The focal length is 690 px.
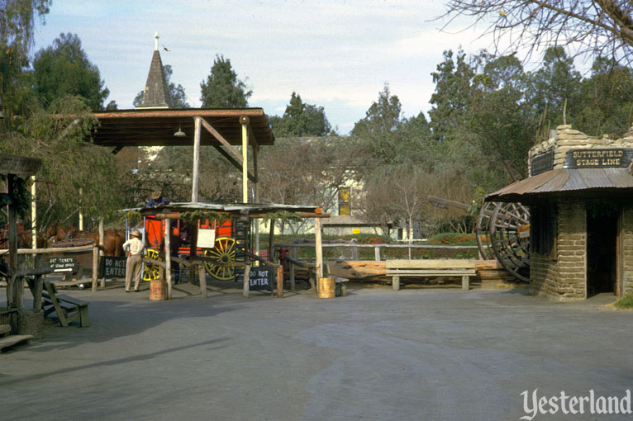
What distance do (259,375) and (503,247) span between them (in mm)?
14648

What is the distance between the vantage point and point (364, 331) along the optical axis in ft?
38.1

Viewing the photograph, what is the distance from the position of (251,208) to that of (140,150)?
2939 centimetres

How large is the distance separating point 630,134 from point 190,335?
10822mm

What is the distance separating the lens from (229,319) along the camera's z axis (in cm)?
1330

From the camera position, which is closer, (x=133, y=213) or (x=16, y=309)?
(x=16, y=309)

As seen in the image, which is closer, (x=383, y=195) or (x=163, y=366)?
(x=163, y=366)

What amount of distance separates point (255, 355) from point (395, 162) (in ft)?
125

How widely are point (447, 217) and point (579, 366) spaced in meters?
31.1

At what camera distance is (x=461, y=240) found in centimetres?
3231

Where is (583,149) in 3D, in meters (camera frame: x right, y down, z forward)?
(6.04, -1.37, 15.65)

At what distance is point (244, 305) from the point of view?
15.8 metres

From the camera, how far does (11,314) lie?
1036 cm

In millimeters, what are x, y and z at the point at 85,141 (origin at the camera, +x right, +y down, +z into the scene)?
(-7055, -2108, 21172)

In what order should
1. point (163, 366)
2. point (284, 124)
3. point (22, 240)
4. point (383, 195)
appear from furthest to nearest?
point (284, 124) > point (383, 195) > point (22, 240) > point (163, 366)

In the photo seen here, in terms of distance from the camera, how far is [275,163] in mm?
42188

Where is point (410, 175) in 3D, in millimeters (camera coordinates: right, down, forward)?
(5653, -2117, 41781)

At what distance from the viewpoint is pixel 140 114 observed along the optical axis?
67.8ft

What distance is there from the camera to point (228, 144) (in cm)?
2078

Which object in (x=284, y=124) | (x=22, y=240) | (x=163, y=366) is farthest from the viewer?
(x=284, y=124)

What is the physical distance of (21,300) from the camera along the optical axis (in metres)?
10.7

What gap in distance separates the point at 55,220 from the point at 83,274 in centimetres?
207

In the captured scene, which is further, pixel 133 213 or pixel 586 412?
pixel 133 213
